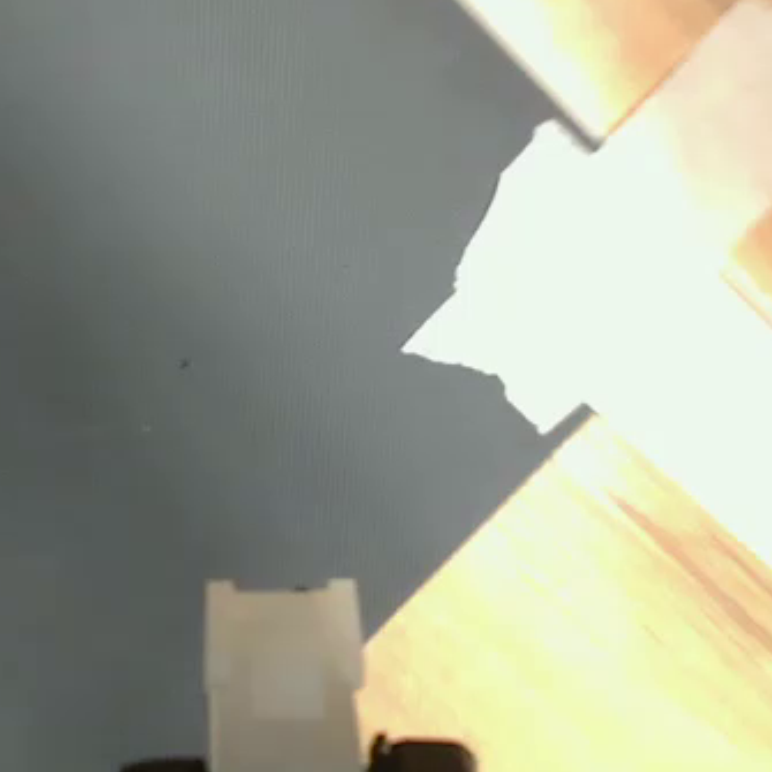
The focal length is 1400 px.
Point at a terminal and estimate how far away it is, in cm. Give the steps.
Location: (284, 701)
Endpoints: (207, 729), (357, 724)
Span in the image = √((357 - 207)² + (729 - 724)²) = 150 px
True span ≈ 1.1 cm
Distance = focal length × true span / span in the image = 1400 × 1.1 / 150 = 10.3 cm
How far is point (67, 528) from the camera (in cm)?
23.8
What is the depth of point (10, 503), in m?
0.236
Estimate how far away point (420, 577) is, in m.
0.249
